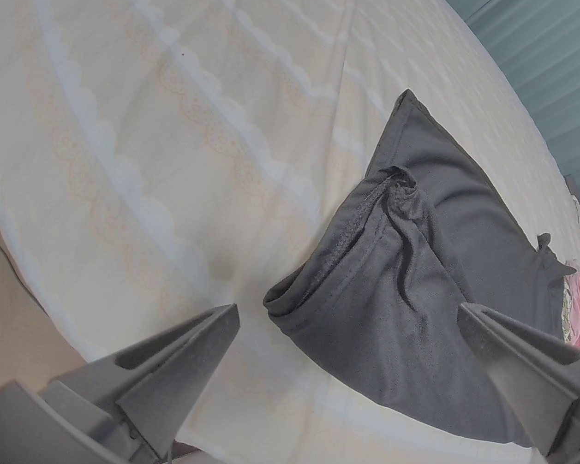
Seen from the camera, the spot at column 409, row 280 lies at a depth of 6.6 in.
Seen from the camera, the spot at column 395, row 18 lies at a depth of 11.5 in.
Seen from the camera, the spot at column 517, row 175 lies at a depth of 13.9 in.
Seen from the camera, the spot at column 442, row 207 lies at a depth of 8.2 in.
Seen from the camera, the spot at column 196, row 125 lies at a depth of 5.5 in.
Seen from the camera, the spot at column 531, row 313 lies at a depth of 10.0 in.
